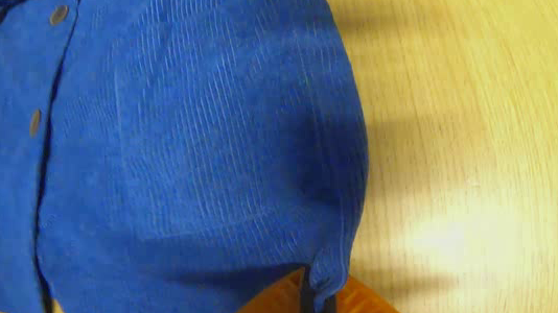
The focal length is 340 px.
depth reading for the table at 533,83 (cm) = 13.5
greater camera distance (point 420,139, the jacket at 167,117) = jacket at 167,117
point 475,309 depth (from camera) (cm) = 12.6
